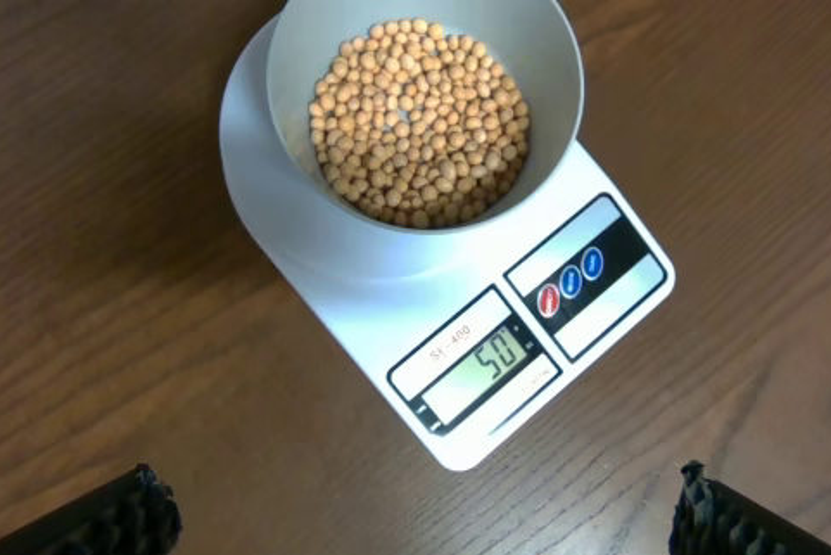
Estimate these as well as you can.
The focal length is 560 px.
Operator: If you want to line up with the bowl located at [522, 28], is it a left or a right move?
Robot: Right, I think.
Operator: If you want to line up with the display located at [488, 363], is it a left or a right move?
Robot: Right, I think.
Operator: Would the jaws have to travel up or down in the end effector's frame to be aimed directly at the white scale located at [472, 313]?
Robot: Shift down.
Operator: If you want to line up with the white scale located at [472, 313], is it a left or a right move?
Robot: Right, I think.
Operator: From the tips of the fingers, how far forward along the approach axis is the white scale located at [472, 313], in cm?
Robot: 16.7 centimeters along the approach axis.
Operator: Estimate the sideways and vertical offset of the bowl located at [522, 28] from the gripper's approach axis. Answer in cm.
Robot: To center the bowl located at [522, 28] on the tool axis, the gripper moves 3.9 centimeters to the right and 7.6 centimeters up.
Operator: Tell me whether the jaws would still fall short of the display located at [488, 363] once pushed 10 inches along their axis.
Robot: No.
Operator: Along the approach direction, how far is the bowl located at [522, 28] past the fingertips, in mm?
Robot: 189 millimeters along the approach axis.
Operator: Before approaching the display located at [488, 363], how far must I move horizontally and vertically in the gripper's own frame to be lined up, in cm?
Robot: It's 2.8 centimeters to the right and 6.6 centimeters down in the gripper's frame.
